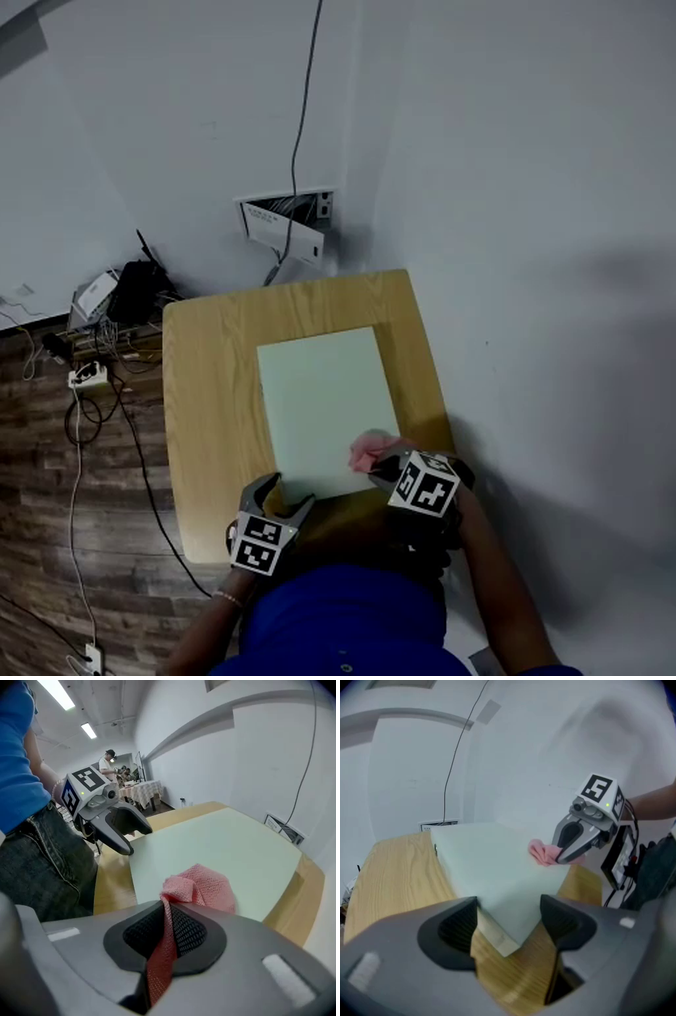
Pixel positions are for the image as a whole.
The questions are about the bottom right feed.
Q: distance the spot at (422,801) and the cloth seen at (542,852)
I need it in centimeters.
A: 77.2 centimeters
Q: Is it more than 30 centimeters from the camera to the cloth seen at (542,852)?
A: no
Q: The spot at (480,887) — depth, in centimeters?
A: 10.1 centimeters
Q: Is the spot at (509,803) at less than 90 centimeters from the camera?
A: yes
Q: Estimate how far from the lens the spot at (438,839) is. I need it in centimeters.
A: 19.3 centimeters
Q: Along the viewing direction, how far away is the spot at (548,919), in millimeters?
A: 72 millimeters
